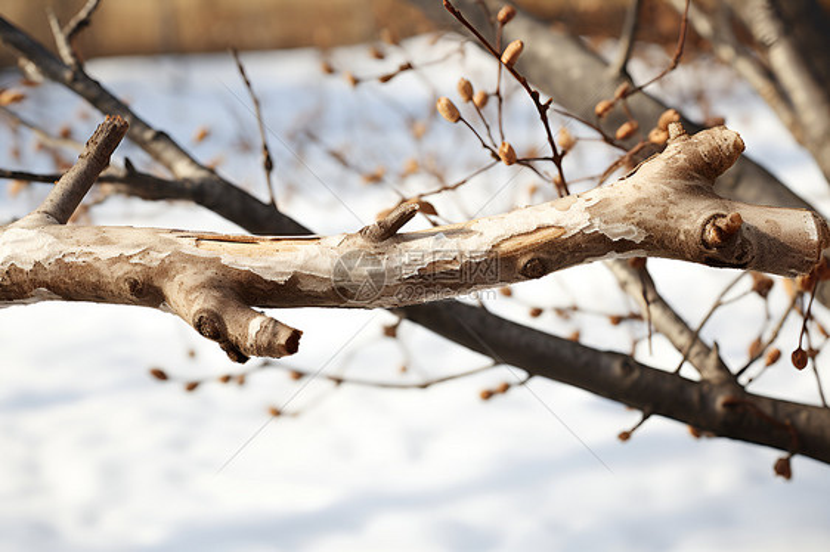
[request] To grasp the thin twig at pixel (260, 126), what opening width is needed?
[reply] ~0.004 meters
[request] how long is the thin twig at pixel (260, 126) actually, not in the image
[reply] ~0.115 meters
[request] depth from camera for the thin twig at pixel (260, 126)
[reply] ~0.806 meters
